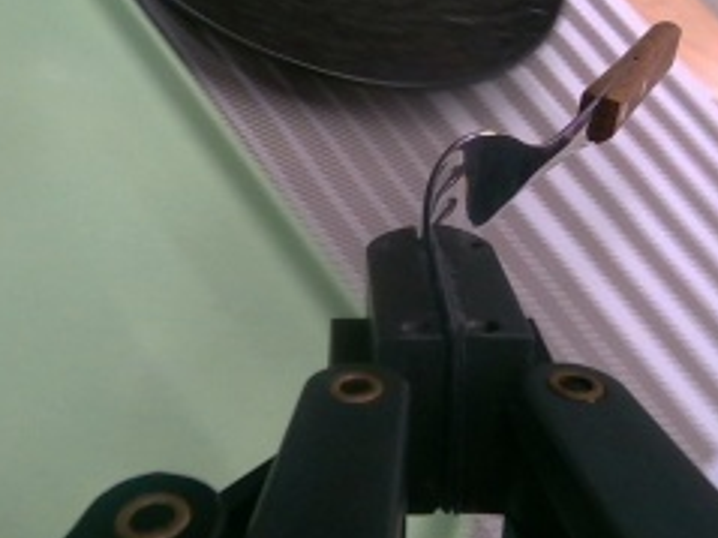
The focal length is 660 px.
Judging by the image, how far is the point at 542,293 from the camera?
23.2 cm

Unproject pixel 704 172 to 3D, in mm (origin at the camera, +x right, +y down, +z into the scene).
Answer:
(156, -43, 290)

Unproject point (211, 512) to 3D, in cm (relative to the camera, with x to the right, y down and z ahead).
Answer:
(-1.3, 2.2, 5.9)

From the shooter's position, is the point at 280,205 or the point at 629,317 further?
the point at 629,317

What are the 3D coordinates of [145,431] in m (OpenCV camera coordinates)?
(-0.055, 0.042, 0.171)

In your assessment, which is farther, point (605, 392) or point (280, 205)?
point (280, 205)

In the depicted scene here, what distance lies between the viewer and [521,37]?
0.862 feet

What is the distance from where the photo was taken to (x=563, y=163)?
0.262 meters

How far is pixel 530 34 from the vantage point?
265 mm

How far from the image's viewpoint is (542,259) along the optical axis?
0.782 ft

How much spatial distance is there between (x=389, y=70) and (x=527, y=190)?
71 millimetres

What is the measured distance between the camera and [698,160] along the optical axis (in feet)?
0.960

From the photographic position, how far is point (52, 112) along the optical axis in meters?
0.198

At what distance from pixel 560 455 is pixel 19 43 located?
209 mm

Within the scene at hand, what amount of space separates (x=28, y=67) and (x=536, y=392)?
0.194 meters

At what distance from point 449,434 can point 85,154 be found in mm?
158

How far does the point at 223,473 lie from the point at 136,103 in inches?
4.63

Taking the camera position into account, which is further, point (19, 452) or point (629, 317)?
point (629, 317)

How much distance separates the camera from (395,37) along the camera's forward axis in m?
0.243

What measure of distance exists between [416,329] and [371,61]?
162 millimetres

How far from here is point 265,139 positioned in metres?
0.221

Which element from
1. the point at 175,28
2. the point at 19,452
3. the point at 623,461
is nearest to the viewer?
the point at 623,461

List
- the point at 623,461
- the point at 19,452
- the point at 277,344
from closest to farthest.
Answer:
1. the point at 623,461
2. the point at 19,452
3. the point at 277,344
